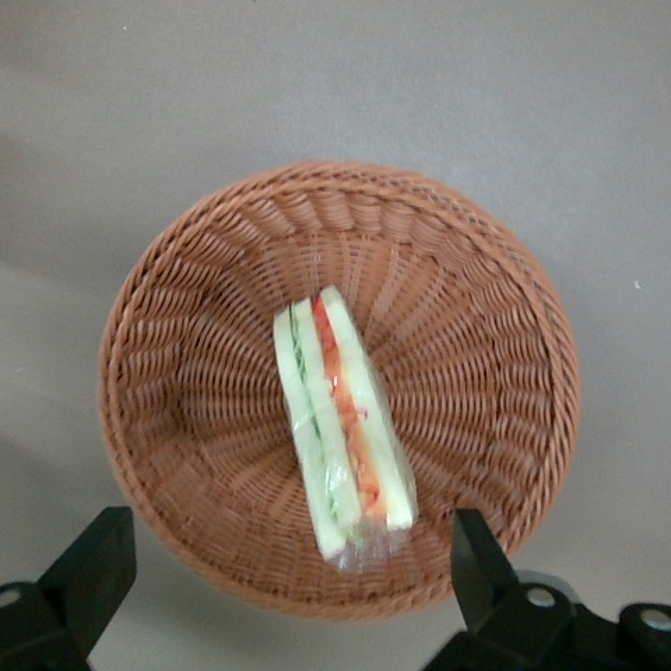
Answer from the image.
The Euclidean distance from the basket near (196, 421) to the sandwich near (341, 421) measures 13.6cm.
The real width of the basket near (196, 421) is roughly 28.8cm.
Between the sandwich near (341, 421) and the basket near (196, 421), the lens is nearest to the sandwich.
